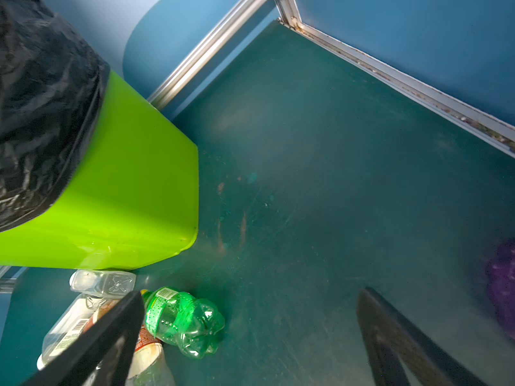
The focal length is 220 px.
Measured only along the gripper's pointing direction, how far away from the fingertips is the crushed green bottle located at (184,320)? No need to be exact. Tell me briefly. Close to 4 inches.
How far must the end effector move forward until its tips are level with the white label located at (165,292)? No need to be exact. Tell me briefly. 6 inches or so.
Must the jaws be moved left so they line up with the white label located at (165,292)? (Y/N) Y
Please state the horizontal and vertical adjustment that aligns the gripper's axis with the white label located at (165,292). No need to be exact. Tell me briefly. Go 4 inches left and 8 inches down.
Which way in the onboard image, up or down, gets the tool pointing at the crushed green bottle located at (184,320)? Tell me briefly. Shift down.
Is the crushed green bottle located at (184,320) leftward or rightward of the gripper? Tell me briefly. I'm going with left.
